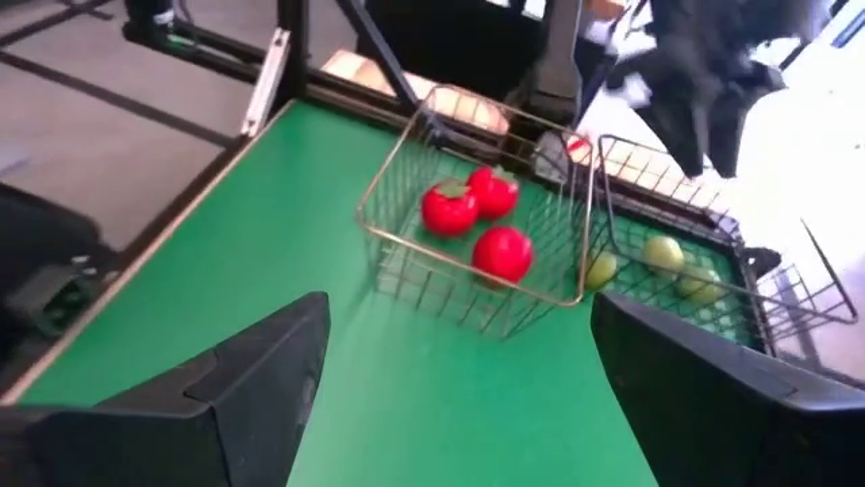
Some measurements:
1. Which direction, right or left, would a robot push the yellow-green round fruit at [695, 286] to get it to the red tomato at [503, 248]?
left
2. if the fingers only open to 3.3 cm, is the red tomato at [503, 248] too wide for them?
yes
